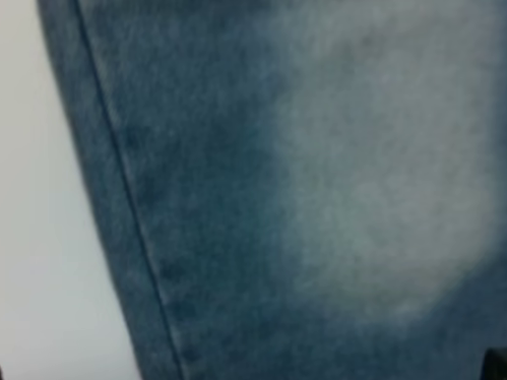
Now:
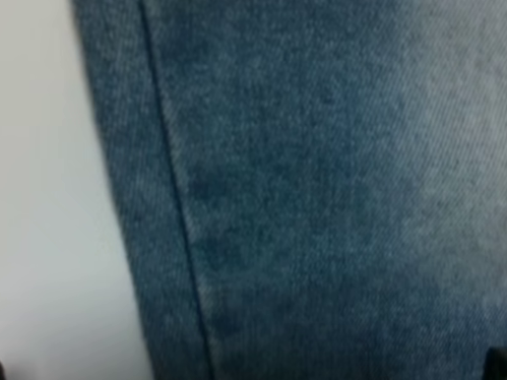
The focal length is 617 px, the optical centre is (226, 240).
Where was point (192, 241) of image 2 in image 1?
[164, 303]
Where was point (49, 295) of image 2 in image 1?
[76, 346]
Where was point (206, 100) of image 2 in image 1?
[166, 217]
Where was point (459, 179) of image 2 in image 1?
[328, 248]
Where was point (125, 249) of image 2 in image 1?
[122, 312]
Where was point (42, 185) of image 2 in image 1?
[68, 278]
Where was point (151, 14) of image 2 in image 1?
[129, 173]
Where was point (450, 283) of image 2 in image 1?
[333, 314]
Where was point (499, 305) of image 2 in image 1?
[368, 325]
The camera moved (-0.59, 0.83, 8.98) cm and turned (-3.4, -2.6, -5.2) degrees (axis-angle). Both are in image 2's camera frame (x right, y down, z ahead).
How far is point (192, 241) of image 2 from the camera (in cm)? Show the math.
Same point in image 1: (164, 303)
Lens distortion: small
Without the rotation = (164, 303) rotated by (3.4, 2.6, 5.2) degrees = (189, 262)
Disparity in y = 262 − 241 = 21 px
Pixels from centre = 262 − 240 = 22 px
Depth = (focal length × move down − pixels from centre × move ahead) / disparity = (617 × 0.83 − 22 × 8.98) / 21 = (512.11 − 197.56) / 21 = 314.55 / 21 = 15.0 cm
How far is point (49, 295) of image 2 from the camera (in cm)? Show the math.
Same point in image 1: (76, 346)
Lens distortion: small
Without the rotation = (76, 346) rotated by (3.4, 2.6, 5.2) degrees = (99, 295)
Disparity in x = 99 − 49 = 50 px
Pixels from centre = 99 − 226 = -127 px
Depth = (focal length × move right − pixels from centre × move ahead) / disparity = (617 × (-0.59) − (-127) × 8.98) / 50 = (-364.03 − (-1140.46)) / 50 = 776.43 / 50 = 15.5 cm
